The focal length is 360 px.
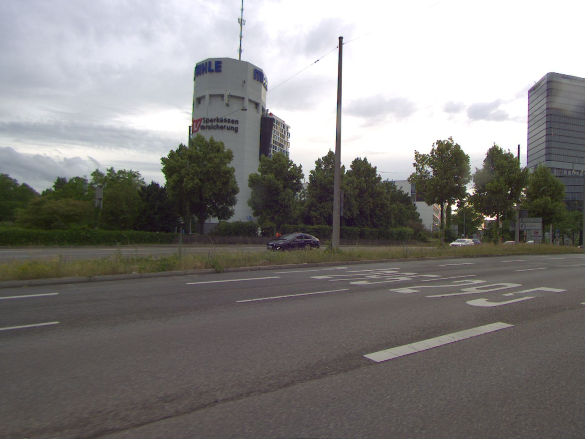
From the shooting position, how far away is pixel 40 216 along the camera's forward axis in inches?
1121

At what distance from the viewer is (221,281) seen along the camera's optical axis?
10601mm

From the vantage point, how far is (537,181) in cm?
4209

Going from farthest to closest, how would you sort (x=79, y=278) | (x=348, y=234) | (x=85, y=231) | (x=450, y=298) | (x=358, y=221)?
(x=358, y=221)
(x=348, y=234)
(x=85, y=231)
(x=79, y=278)
(x=450, y=298)

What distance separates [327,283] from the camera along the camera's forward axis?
996cm

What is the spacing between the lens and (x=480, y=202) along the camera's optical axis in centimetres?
3330

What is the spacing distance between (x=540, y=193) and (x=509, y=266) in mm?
33455

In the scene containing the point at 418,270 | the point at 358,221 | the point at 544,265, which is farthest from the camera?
the point at 358,221

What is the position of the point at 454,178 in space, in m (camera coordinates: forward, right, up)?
(25.84, 11.89, 2.89)

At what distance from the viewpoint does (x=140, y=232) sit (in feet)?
104

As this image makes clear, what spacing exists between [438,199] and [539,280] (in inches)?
678

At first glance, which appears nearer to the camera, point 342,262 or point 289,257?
point 289,257

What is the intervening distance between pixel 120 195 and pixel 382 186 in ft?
128

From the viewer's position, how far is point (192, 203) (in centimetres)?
3921

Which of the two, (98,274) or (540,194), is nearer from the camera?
(98,274)

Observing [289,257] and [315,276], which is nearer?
[315,276]

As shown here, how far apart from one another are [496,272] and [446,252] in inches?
441

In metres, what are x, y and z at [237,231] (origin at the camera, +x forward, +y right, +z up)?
(38.55, -5.87, -1.19)

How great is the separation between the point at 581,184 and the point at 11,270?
7550cm

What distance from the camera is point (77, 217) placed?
3026 centimetres

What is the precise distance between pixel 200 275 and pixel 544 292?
399 inches

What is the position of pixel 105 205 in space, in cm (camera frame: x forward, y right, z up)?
(3215, -1624, 118)

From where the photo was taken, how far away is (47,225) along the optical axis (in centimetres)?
2958
